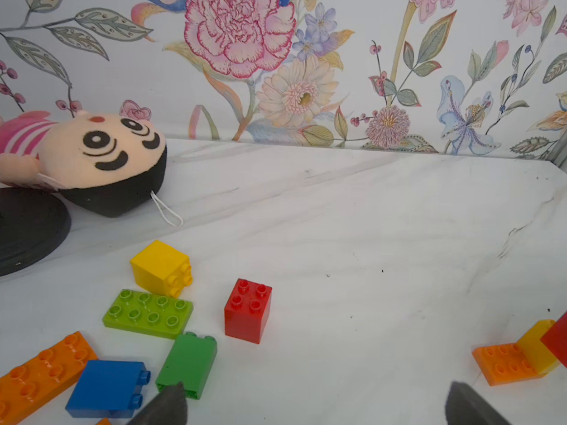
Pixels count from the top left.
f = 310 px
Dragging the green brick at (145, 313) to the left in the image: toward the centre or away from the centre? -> away from the centre
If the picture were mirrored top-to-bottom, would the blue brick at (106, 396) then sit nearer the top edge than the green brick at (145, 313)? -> yes
